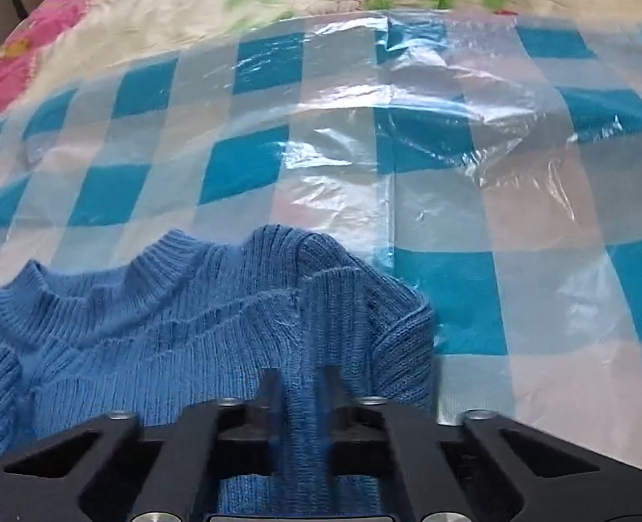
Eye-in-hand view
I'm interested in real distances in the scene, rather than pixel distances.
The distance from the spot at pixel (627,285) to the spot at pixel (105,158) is 14 in.
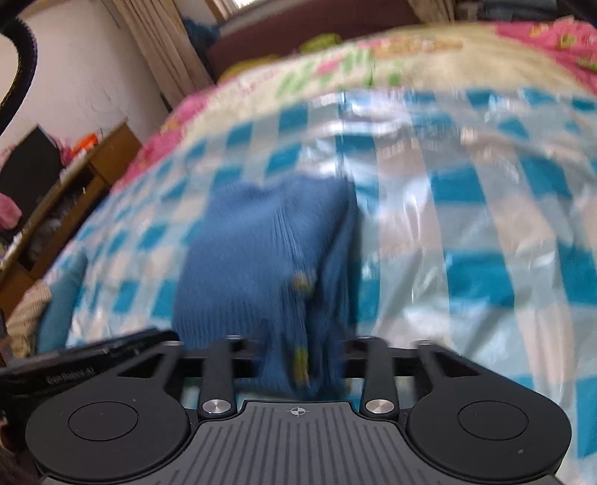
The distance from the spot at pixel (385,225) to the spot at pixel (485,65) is 20 in.
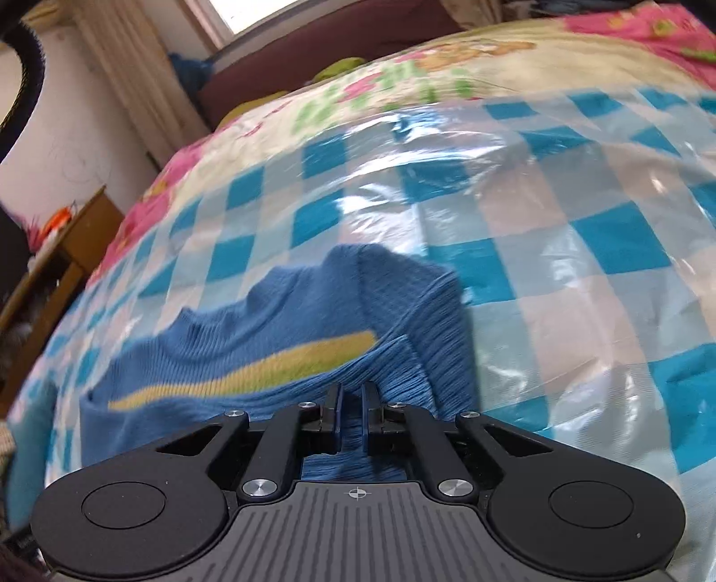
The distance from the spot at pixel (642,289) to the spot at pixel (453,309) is 4 in.
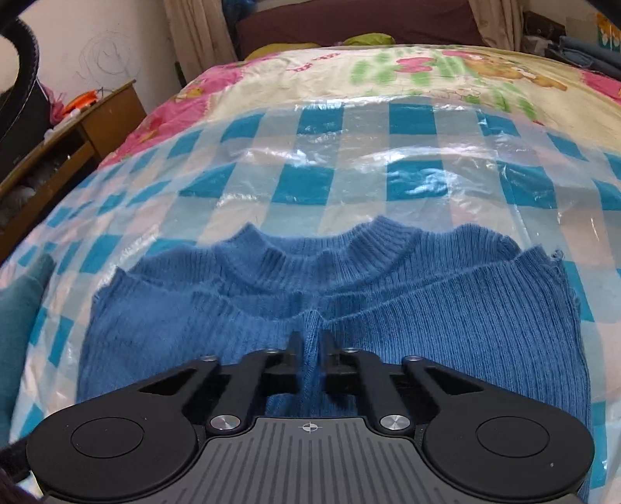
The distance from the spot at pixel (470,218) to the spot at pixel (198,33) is 88 in.
